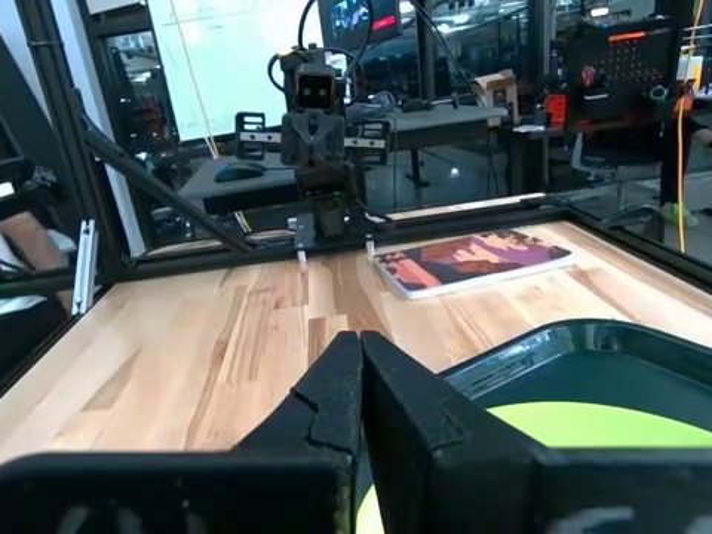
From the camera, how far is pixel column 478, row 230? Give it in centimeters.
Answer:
Roughly 79 cm.
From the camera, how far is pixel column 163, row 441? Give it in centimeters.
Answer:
The camera is 38 cm from pixel column 163, row 441.
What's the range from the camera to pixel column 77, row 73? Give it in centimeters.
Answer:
The camera is 335 cm from pixel column 77, row 73.
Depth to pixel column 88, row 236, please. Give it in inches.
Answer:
Somewhere near 28 in.
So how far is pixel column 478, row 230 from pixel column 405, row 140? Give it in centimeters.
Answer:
Approximately 44 cm.
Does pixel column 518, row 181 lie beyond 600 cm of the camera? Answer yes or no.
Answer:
No
